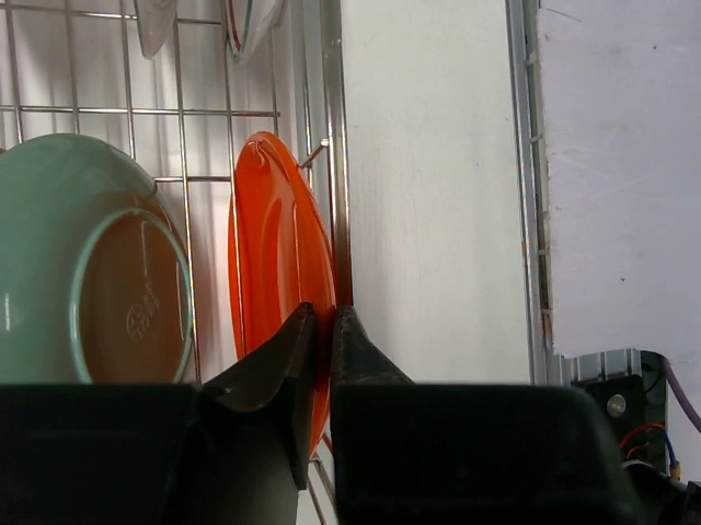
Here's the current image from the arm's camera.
distance camera point [406, 272]
In mm, please. No need to be exact. Answer: approximately 320 millimeters
How big is the depth gap between point [528, 25] and point [317, 19] in mm? No need to be exact. Answer: approximately 45 millimeters
Pick the nearer of point [520, 380] and point [77, 349]. Answer: point [77, 349]
